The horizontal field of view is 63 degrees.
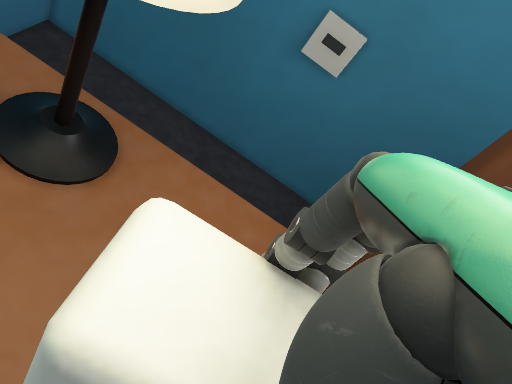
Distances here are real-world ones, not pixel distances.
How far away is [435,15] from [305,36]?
420 mm

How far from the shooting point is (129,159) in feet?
2.265

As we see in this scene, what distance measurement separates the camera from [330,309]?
10.1cm

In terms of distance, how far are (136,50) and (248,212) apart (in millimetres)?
1220

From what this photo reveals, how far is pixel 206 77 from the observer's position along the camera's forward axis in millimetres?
1679

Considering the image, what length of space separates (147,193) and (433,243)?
605 millimetres

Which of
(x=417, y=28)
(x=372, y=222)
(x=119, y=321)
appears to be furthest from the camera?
(x=417, y=28)

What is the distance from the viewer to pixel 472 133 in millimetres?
1493

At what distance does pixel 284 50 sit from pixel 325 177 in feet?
1.865

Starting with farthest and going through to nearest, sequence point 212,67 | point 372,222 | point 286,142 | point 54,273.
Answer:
point 286,142 → point 212,67 → point 54,273 → point 372,222

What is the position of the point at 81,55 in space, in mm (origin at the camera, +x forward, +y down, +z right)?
(525, -172, -220)

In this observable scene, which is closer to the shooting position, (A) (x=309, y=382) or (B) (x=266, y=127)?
(A) (x=309, y=382)

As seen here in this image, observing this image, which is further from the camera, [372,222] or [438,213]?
[372,222]

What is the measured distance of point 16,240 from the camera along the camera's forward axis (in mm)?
522

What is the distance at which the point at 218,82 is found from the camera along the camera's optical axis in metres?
1.676

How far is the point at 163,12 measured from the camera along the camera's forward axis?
61.71 inches

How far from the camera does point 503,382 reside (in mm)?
70

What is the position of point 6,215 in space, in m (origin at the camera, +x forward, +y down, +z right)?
(0.533, 0.030, -0.320)

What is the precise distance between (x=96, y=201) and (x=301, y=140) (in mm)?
1210

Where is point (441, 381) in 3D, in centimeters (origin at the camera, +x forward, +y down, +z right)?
(8.7, 4.0, 3.9)

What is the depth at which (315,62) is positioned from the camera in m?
1.509

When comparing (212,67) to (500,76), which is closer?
(500,76)

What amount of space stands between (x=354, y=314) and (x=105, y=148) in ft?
2.073
